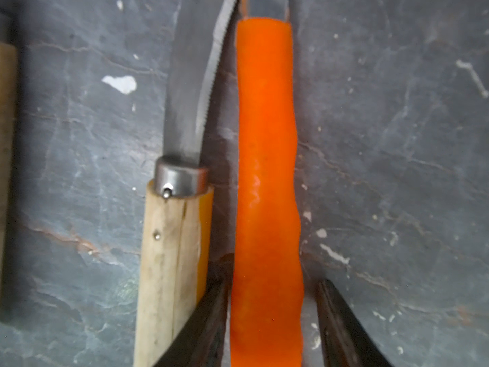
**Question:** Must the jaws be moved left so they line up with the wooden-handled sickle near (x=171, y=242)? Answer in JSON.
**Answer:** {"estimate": true}

